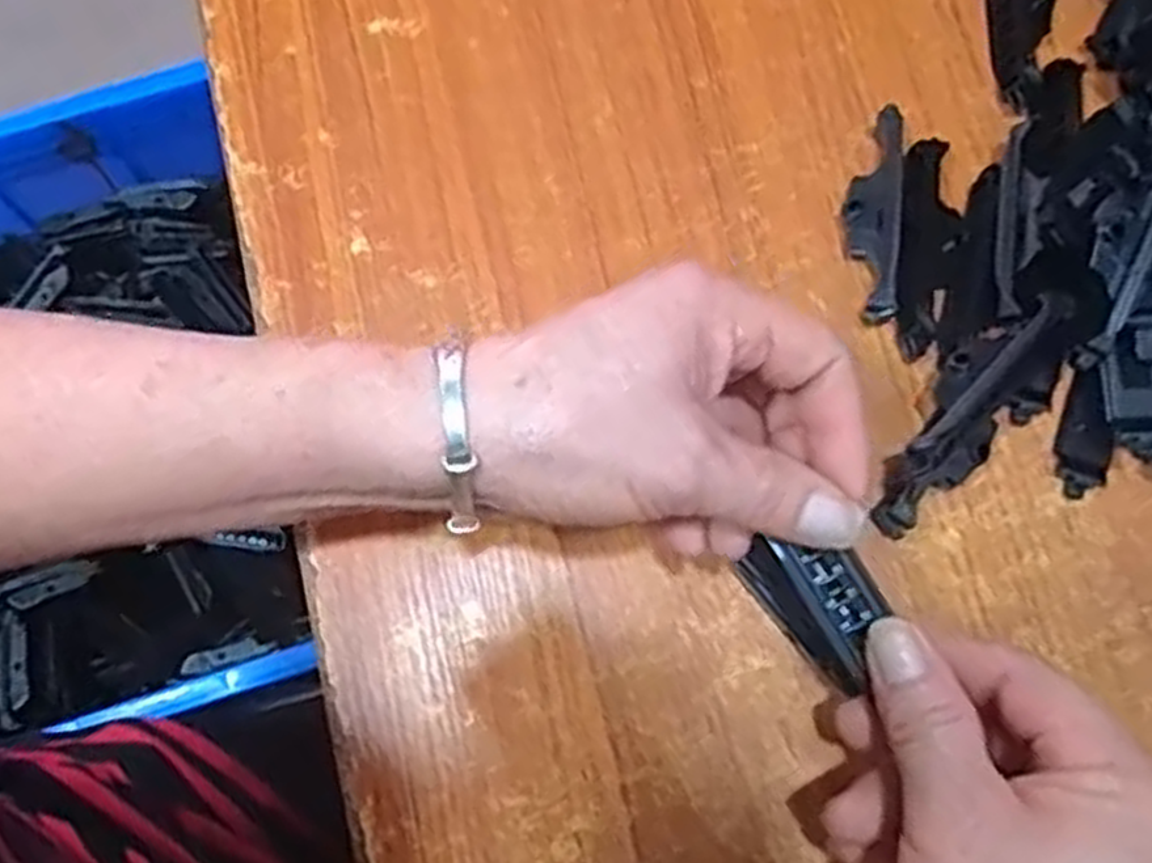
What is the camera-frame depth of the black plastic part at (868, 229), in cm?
38.7
